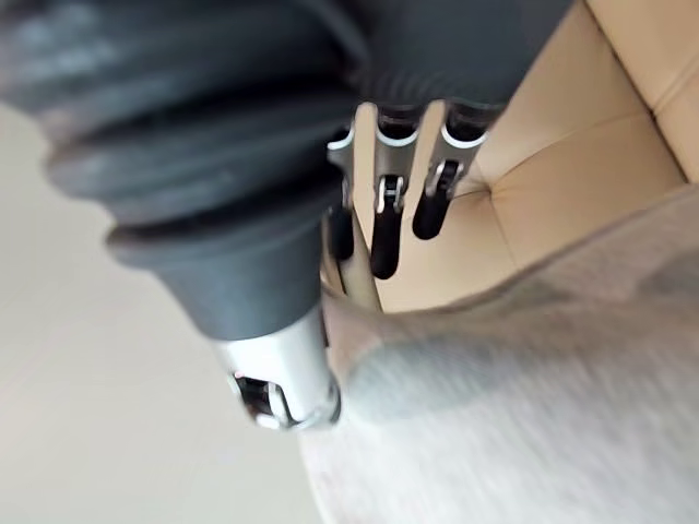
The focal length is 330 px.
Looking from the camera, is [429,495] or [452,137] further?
[452,137]

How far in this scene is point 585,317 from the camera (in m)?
0.09

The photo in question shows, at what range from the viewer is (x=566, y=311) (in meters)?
0.10

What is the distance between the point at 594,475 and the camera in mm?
71

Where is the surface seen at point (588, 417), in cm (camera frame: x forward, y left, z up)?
(7.5, -5.7, -3.3)

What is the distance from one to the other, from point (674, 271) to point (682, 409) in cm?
4.6

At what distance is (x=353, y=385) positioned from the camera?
0.10 metres

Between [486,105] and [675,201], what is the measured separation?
9.4cm

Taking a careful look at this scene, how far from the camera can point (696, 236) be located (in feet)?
0.32

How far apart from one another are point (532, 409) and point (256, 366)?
0.07m

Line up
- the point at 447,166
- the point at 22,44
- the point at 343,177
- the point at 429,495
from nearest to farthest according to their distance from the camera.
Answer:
the point at 22,44
the point at 343,177
the point at 429,495
the point at 447,166

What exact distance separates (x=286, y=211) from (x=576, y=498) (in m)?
0.09

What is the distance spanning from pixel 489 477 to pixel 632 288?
2.71 inches

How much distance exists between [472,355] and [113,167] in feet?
0.29

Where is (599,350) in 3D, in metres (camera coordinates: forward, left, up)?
(0.083, -0.065, -0.019)

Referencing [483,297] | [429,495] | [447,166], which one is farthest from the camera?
[447,166]

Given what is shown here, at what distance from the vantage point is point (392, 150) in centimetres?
13.7

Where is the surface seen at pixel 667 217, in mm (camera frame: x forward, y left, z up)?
(108, -109, 19)

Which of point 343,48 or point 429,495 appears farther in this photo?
point 429,495

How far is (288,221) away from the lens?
0.05m

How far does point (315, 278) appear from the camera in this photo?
68 mm

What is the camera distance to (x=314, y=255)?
2.51 inches

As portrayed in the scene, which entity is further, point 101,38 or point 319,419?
point 319,419
